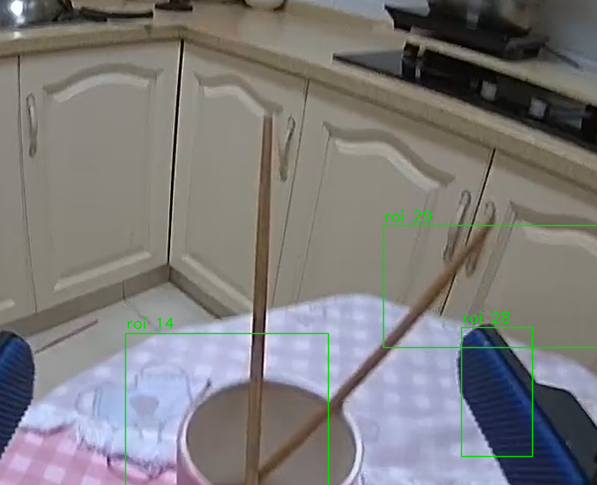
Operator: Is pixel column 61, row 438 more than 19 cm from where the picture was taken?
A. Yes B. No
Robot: A
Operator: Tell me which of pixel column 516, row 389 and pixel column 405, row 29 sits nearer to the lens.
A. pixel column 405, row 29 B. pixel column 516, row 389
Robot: B
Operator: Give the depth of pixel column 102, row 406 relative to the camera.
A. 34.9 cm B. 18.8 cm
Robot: A
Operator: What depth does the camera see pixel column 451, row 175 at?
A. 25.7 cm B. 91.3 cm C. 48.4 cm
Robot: B
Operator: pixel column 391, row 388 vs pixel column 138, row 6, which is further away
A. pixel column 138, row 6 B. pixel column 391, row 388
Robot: A
